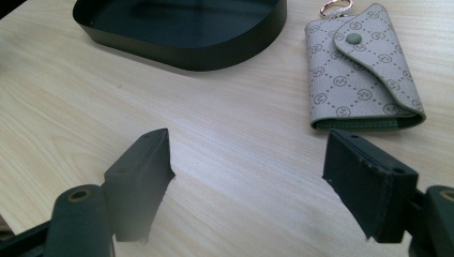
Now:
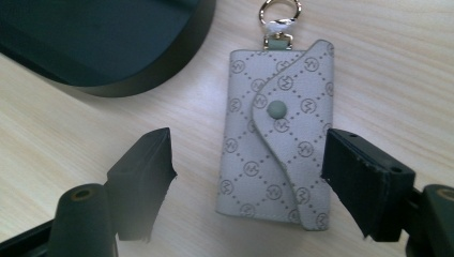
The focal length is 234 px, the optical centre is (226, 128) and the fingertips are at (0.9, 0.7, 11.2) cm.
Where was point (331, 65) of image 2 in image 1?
[387, 16]
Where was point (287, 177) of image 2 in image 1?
[375, 75]
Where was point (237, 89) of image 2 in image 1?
[316, 39]
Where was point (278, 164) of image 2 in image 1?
[365, 69]
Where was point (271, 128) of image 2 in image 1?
[351, 49]
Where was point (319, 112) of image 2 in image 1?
[388, 38]
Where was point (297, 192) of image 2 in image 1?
[387, 82]
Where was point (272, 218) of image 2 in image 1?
[367, 115]
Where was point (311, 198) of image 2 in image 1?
[401, 87]
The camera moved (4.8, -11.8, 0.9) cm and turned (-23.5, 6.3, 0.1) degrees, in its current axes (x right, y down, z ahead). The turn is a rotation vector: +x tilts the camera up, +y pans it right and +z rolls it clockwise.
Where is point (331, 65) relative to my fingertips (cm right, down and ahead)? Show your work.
Match in image 1: (387, 16)
Lens distortion: small
With the camera's turn undone = (387, 16) rotated by (23.5, -6.3, -0.1) degrees = (399, -124)
Parallax in y = -124 - 65 = -189 px
Pixels from centre = -124 - 128 = -252 px
Depth = (focal length * move down - pixels from centre * move ahead) / parallax = (234 * (-11.8) - (-252) * 0.9) / (-189) = (-2761.2 - (-226.8)) / (-189) = -2534.4 / (-189) = 13.4 cm
Right of the camera = (x - centre x) * depth / focal length = (331 - 226) * 13.4 / 234 = 6.0 cm
Down from the camera = (y - centre y) * depth / focal length = (65 - 128) * 13.4 / 234 = -3.6 cm
Offset = (right, down, depth) - fingertips = (6.0, -3.6, 13.4) - (0.9, 0.7, 11.2) = (5.1, -4.3, 2.2) cm
Would the fingertips close on that exact spot? no
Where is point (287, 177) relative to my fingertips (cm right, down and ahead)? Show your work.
Match in image 1: (375, 75)
Lens distortion: small
With the camera's turn undone = (375, 75) rotated by (23.5, -6.3, -0.1) degrees = (366, -35)
Parallax in y = -35 - 177 = -212 px
Pixels from centre = -35 - 128 = -163 px
Depth = (focal length * move down - pixels from centre * move ahead) / parallax = (234 * (-11.8) - (-163) * 0.9) / (-212) = (-2761.2 - (-146.7)) / (-212) = -2614.5 / (-212) = 12.3 cm
Right of the camera = (x - centre x) * depth / focal length = (287 - 226) * 12.3 / 234 = 3.2 cm
Down from the camera = (y - centre y) * depth / focal length = (177 - 128) * 12.3 / 234 = 2.6 cm
Offset = (right, down, depth) - fingertips = (3.2, 2.6, 12.3) - (0.9, 0.7, 11.2) = (2.3, 1.9, 1.1) cm
Would the fingertips close on that exact spot? no
